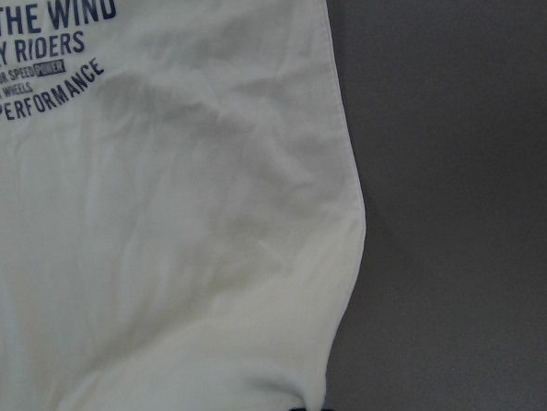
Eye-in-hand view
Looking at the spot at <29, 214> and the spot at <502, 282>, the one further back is the spot at <29, 214>.
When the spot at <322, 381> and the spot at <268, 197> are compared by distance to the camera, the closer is the spot at <322, 381>.
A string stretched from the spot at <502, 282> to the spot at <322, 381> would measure 112 millimetres.
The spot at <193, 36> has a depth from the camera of 232 millimetres.
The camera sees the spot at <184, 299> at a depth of 251 millimetres.
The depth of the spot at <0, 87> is 255 millimetres.
